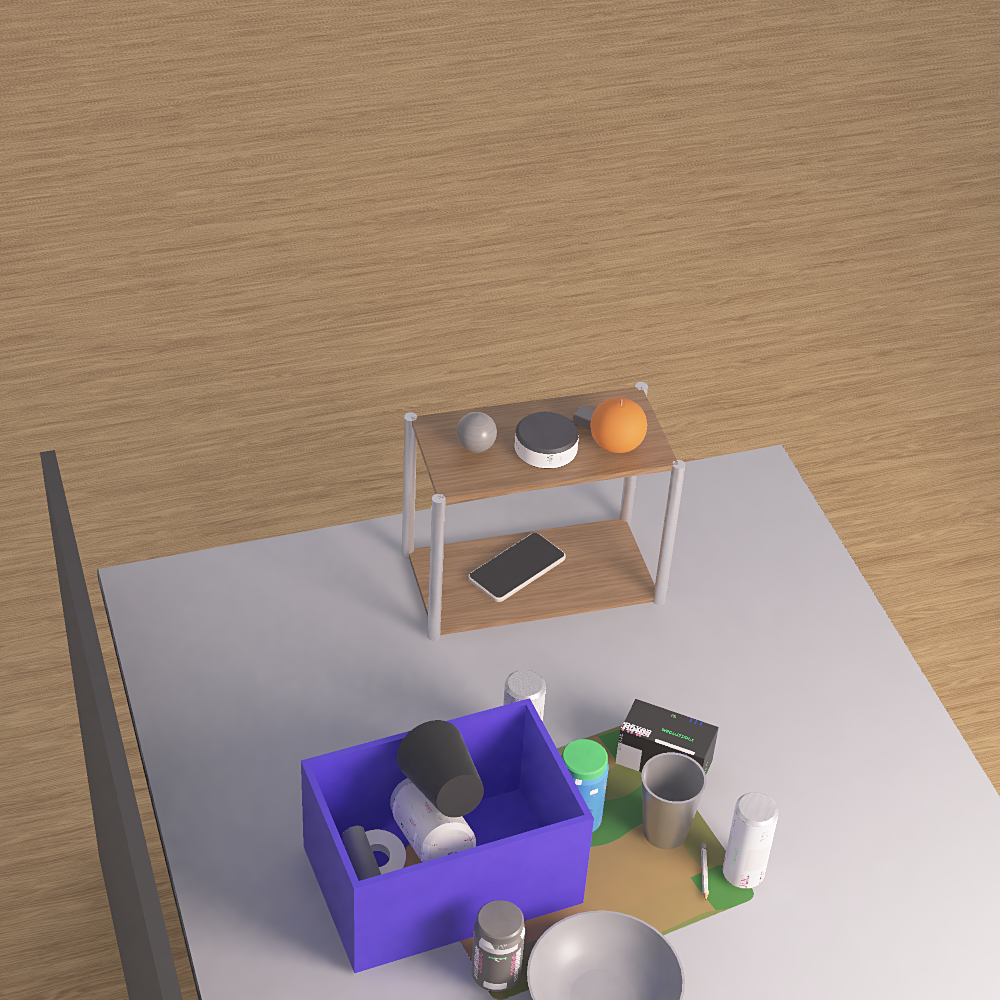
How far off is the ball at column 476, row 432 from whoever took this picture?
Options: 5.6 feet | 3.5 feet | 8.8 feet
Answer: 8.8 feet
What is the depth value of the box at column 663, row 736?
Options: 13.4 feet | 5.5 feet | 8.6 feet
Answer: 8.6 feet
What distance is the cup at column 441, row 767 from the camera at?
Options: 7.8 feet | 4.8 feet
Answer: 7.8 feet
Hey, which is nearer the camera, the spot at column 531, row 825 or the spot at column 962, row 482?
Options: the spot at column 531, row 825 | the spot at column 962, row 482
Answer: the spot at column 531, row 825
What's the range from the camera to the can at column 546, row 440?
Options: 40.9 feet | 8.8 feet | 4.1 feet | 19.0 feet
Answer: 8.8 feet
i need the depth for the spot at column 91, row 636
Options: 4.9 feet | 13.5 feet | 3.0 feet | 8.2 feet
Answer: 8.2 feet
How far does the spot at column 516, row 441 lie from the point of view of this shot?
Options: 3.8 feet | 5.8 feet | 8.8 feet
Answer: 8.8 feet
How far apart are the cup at column 441, row 767 and the ball at column 476, row 432 in real space, point to point?
Options: 0.7 feet | 3.6 feet | 1.6 feet
Answer: 1.6 feet
